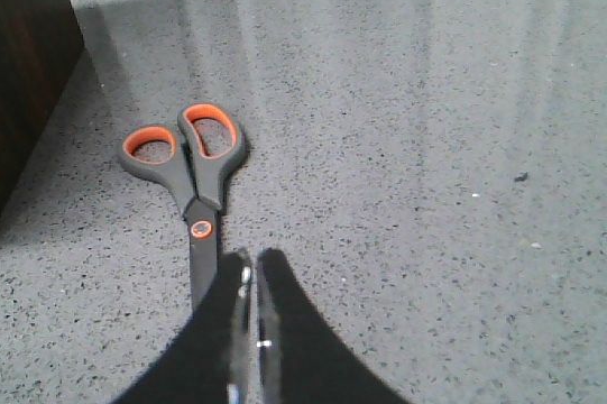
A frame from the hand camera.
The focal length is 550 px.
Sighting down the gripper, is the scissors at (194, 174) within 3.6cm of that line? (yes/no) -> no
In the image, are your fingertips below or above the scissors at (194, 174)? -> Below.
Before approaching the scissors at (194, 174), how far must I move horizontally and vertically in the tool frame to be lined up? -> Left 3.2cm, down 6.0cm.
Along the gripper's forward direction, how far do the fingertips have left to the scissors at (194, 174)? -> Approximately 19.5cm.
